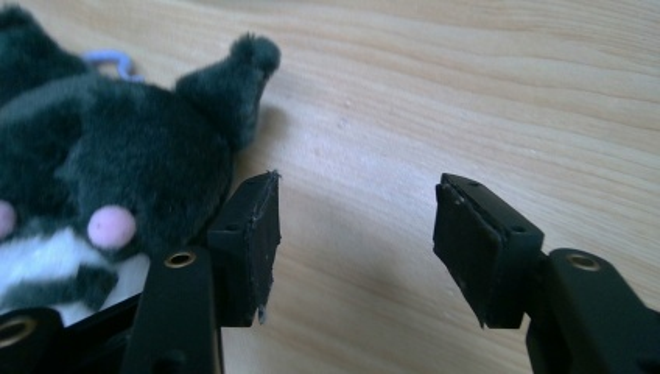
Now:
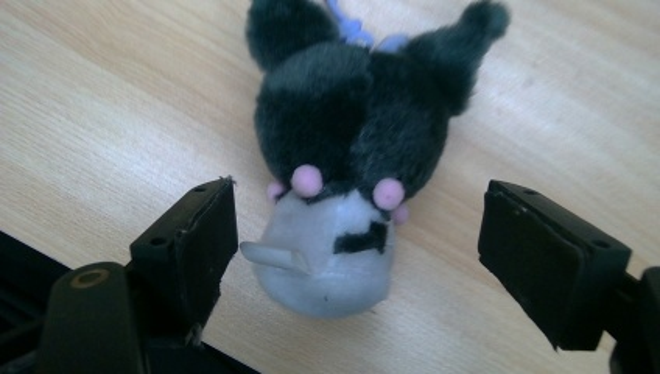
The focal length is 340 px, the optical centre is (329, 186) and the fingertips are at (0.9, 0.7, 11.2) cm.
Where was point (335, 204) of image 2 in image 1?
[28, 245]
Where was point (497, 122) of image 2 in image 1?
[317, 163]
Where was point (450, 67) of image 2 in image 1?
[217, 96]
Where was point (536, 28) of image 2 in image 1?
[340, 76]
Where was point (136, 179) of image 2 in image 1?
out of view
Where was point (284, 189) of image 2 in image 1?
out of view
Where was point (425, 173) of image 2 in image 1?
[186, 206]
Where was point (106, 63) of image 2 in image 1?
out of view
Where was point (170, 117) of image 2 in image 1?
out of view
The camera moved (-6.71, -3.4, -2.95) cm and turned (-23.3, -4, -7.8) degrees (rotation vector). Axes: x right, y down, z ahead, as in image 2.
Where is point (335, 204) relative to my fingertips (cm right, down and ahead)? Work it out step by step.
Same point in image 1: (28, 245)
Lens distortion: small
With the camera's turn undone = (28, 245) rotated by (23.3, 4, 7.8) degrees = (62, 66)
Parallax in x = 62 − 335 = -273 px
Pixels from centre = 62 − 329 = -267 px
Depth = (focal length × move right − pixels from centre × move ahead) / parallax = (340 × (-6.71) − (-267) × (-2.95)) / (-273) = (-2281.4 − 787.65) / (-273) = -3069.05 / (-273) = 11.2 cm
Right of the camera = (x − centre x) × depth / focal length = (335 − 329) × 11.2 / 340 = 0.2 cm
Down from the camera = (y − centre y) × depth / focal length = (204 − 186) × 11.2 / 340 = 0.6 cm
From the fingertips = (right, down, depth) − fingertips = (0.2, 0.6, 11.2) − (0.9, 0.7, 11.2) = (-0.7, -0.1, 0.0) cm
Would closing now pinch that exact spot? yes
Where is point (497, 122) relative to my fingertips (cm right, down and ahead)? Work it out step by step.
Same point in image 1: (317, 163)
Lens distortion: small
With the camera's turn undone = (317, 163) rotated by (23.3, 4, 7.8) degrees = (355, 12)
Parallax in x = 355 − 497 = -142 px
Pixels from centre = 355 − 329 = 26 px
Depth = (focal length × move right − pixels from centre × move ahead) / parallax = (340 × (-6.71) − 26 × (-2.95)) / (-142) = (-2281.4 − (-76.7)) / (-142) = -2204.7 / (-142) = 15.5 cm
Right of the camera = (x − centre x) × depth / focal length = (497 − 329) × 15.5 / 340 = 7.7 cm
Down from the camera = (y − centre y) × depth / focal length = (122 − 186) × 15.5 / 340 = -2.9 cm
From the fingertips = (right, down, depth) − fingertips = (7.7, -2.9, 15.5) − (0.9, 0.7, 11.2) = (6.8, -3.6, 4.3) cm
Would closing now pinch that exact spot? no
